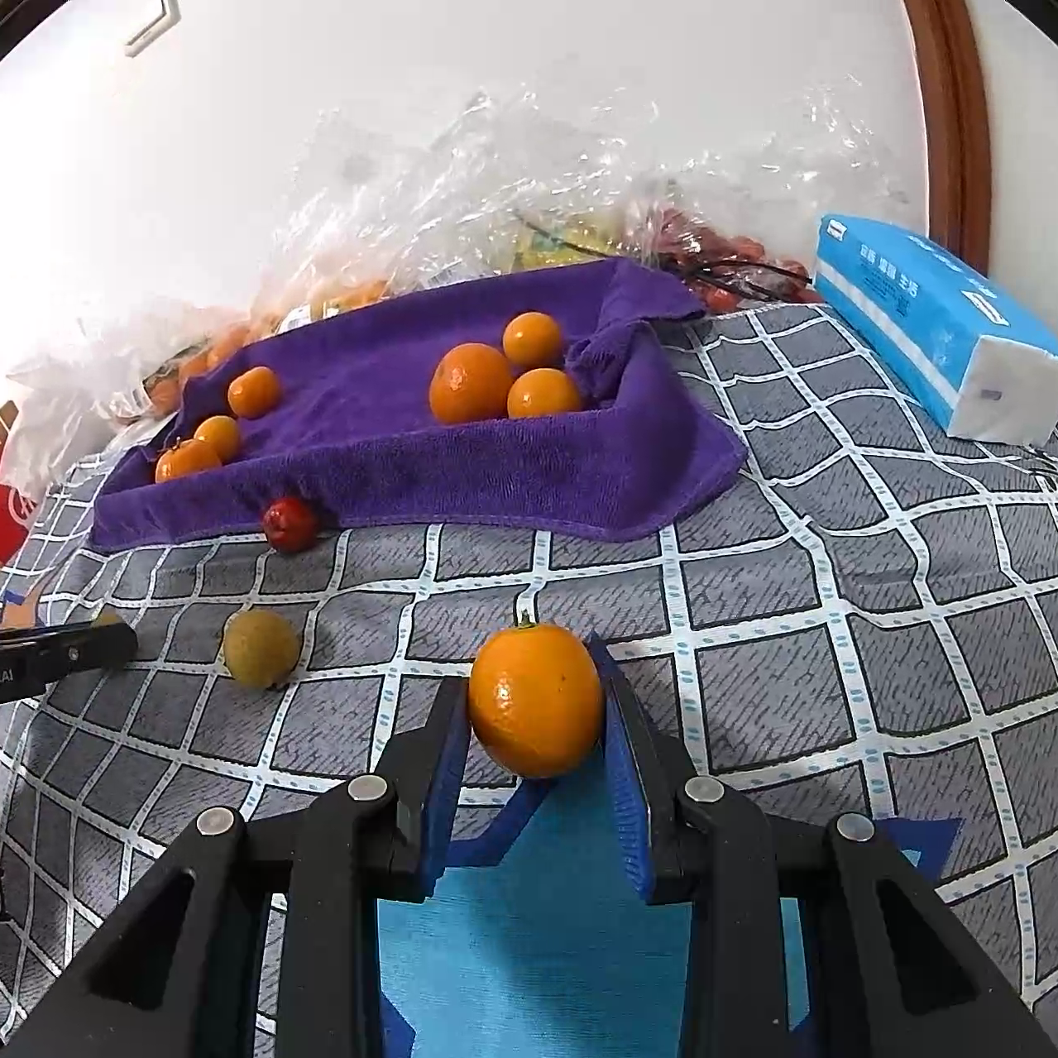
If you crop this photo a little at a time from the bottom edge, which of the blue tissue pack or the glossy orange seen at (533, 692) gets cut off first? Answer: the glossy orange
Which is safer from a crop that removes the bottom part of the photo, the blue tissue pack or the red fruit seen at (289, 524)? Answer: the blue tissue pack
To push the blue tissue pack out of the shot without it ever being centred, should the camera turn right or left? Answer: left
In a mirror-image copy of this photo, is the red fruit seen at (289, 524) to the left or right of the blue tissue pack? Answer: right
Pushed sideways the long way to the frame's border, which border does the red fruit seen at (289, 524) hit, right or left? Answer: right
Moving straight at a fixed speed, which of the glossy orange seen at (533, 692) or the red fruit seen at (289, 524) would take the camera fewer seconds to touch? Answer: the glossy orange
